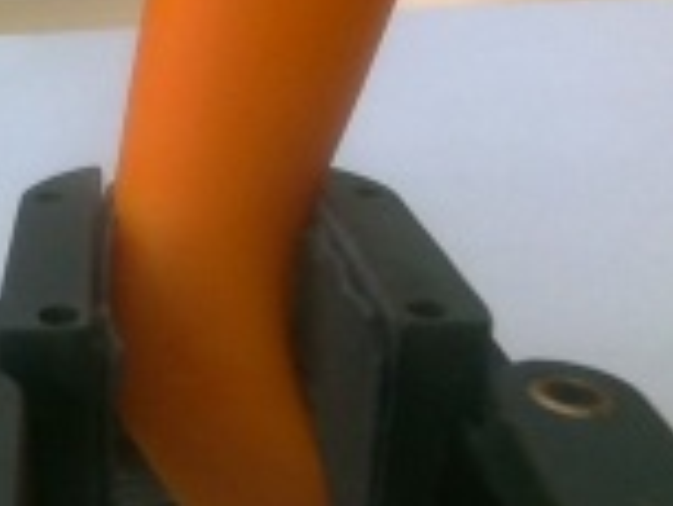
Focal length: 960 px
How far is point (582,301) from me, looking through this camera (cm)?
27.3 centimeters.
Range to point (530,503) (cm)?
6.6 centimeters.
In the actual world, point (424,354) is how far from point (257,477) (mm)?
25 millimeters.
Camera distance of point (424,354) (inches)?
3.0 inches.
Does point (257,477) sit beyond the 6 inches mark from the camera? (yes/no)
No.
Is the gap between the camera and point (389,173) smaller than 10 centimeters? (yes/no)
No.
